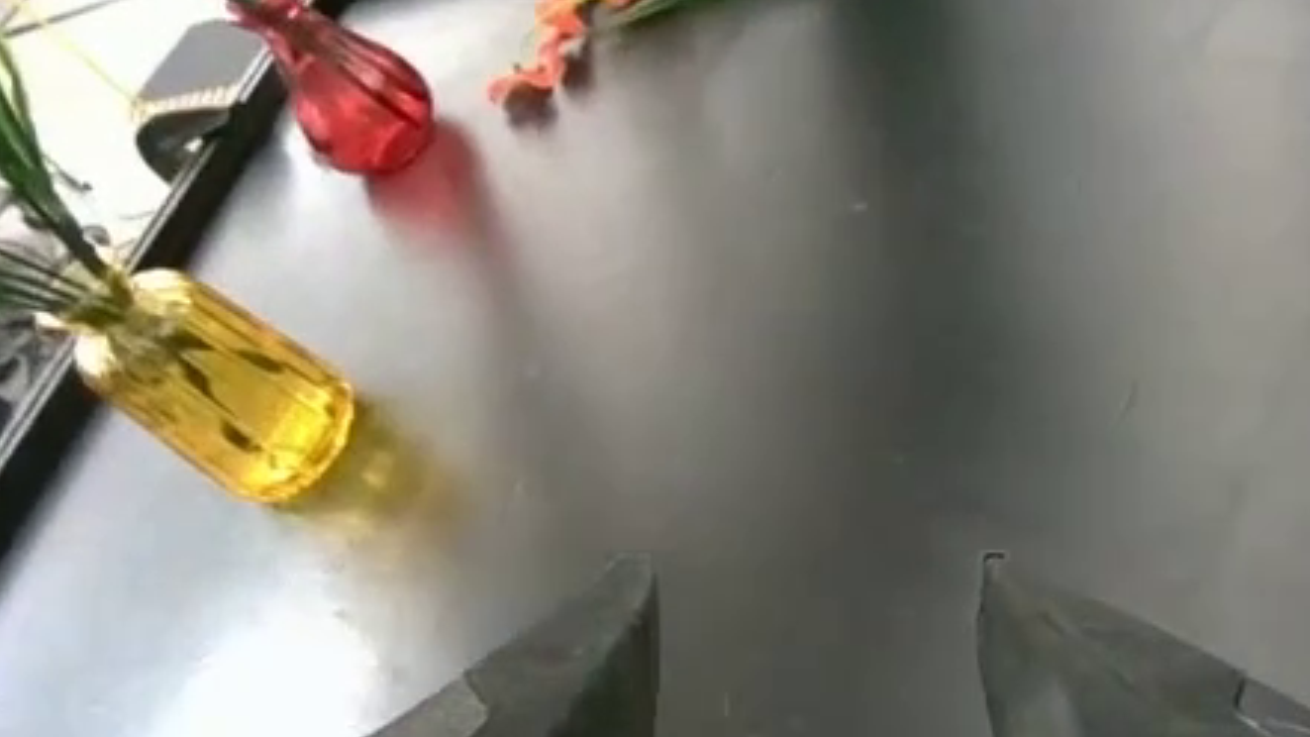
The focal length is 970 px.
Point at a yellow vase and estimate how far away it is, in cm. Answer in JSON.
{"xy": [185, 361], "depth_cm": 35.5}
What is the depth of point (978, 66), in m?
0.367
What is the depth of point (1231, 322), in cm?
27.0
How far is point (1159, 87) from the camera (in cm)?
32.6
